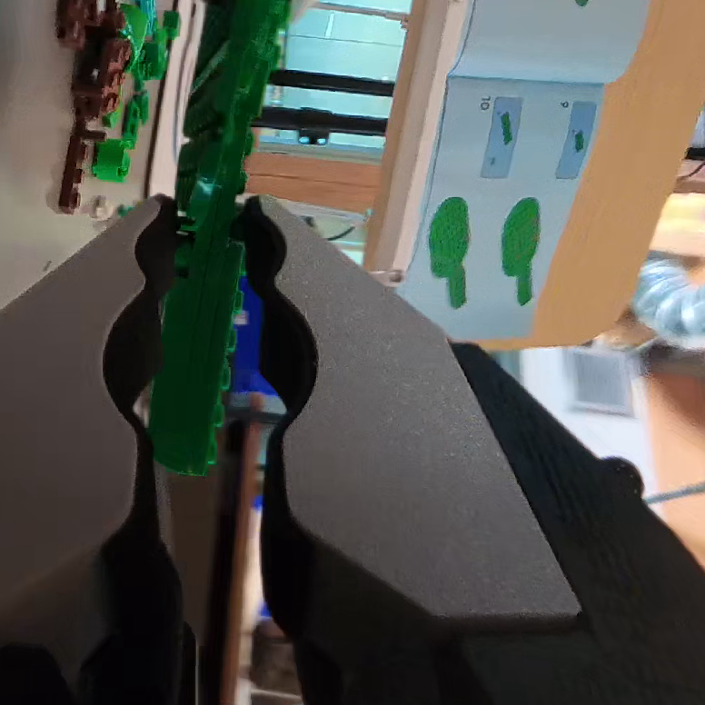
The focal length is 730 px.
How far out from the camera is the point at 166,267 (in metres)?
0.124

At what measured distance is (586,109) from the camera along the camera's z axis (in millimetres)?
524

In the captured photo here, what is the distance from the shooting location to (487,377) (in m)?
0.095

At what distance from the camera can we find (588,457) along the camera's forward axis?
0.087 m

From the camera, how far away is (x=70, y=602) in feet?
0.220

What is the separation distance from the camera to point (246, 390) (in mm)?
2028

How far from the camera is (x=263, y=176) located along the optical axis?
2985mm

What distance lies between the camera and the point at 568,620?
2.81 inches
